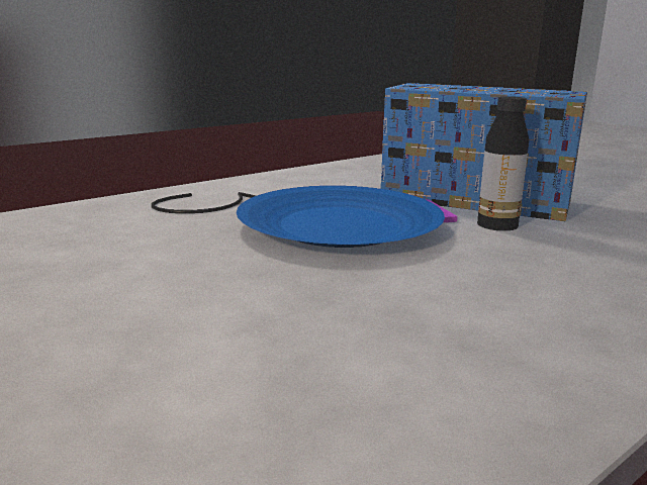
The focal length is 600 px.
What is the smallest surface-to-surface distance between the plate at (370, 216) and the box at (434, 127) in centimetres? 2.4
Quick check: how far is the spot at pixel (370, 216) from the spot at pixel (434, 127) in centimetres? 14.5
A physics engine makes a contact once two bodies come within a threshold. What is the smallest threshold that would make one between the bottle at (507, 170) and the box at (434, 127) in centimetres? 2.6
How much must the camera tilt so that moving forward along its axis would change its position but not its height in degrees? 19
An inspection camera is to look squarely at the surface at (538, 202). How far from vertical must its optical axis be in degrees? 90
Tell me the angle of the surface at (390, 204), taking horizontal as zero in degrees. 19
